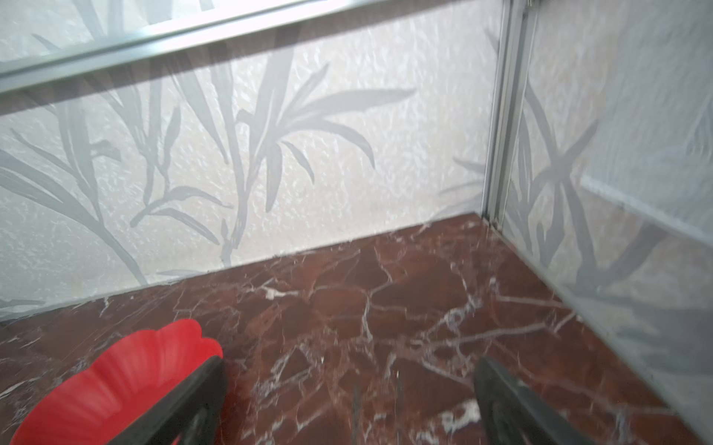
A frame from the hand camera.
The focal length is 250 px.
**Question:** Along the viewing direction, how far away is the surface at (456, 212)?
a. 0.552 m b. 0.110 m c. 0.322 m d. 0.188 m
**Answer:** a

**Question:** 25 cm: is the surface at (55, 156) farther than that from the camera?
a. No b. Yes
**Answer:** b

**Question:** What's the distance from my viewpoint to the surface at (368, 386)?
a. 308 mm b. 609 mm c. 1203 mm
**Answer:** a

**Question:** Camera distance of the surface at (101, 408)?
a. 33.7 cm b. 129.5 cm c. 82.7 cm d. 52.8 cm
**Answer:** a

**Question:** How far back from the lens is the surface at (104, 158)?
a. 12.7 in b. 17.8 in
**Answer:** b

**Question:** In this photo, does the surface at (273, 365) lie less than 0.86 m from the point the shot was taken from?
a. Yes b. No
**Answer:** a

